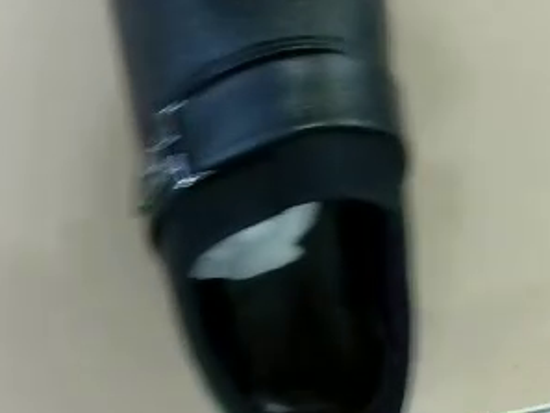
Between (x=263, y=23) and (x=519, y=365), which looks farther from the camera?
(x=519, y=365)

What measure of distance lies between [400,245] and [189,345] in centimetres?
7.0

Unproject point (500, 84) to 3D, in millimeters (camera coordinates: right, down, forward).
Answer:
(90, -50, 256)

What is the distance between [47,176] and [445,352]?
7.50 inches

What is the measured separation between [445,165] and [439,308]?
0.07 metres

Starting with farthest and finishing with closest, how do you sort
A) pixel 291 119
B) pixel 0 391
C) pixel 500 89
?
pixel 0 391 > pixel 500 89 > pixel 291 119

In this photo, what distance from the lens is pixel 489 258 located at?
0.28m

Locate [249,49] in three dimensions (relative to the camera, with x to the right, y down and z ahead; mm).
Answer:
(-7, -42, 176)

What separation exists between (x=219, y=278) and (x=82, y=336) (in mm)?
93

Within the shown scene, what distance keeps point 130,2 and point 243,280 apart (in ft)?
0.32

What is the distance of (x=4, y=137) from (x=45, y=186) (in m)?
0.03

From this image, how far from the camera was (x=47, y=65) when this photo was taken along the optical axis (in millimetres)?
240

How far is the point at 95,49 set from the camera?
0.786ft

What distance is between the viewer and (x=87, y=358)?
28.3 cm

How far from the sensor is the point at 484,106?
0.851ft

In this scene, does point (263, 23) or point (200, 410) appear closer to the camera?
point (263, 23)

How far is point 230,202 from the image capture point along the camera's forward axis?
0.576 feet

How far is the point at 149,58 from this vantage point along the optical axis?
0.641 feet

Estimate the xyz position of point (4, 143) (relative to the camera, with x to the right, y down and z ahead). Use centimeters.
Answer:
(-10.5, -2.6, 24.8)

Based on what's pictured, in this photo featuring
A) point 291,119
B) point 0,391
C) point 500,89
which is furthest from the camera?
point 0,391

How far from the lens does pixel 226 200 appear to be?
6.92 inches

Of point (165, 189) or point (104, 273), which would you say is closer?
point (165, 189)

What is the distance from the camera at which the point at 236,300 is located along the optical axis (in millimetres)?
224
